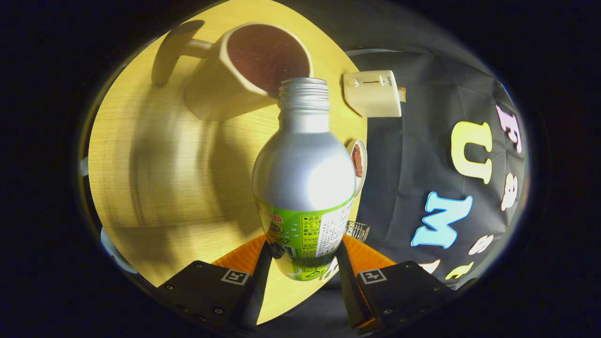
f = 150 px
Based on this photo, what's the distance between the silver metal bottle at <304, 173> and the small round coaster at <358, 162>? Answer: ~44.9 cm
Based on this photo, what's the distance between the spot at <286, 157> and the spot at <365, 266>? Answer: ~9.5 cm
Based on this photo, what's the distance between the spot at <407, 93> and the spot at <302, 195>? Answer: ~87.3 cm
Based on this photo, what's the distance between the spot at <321, 158> and the spot at <198, 193>? Answer: ~16.1 cm
Depth comparison between the spot at <198, 193> and the small round coaster at <358, 162>: which is farther? Answer: the small round coaster at <358, 162>
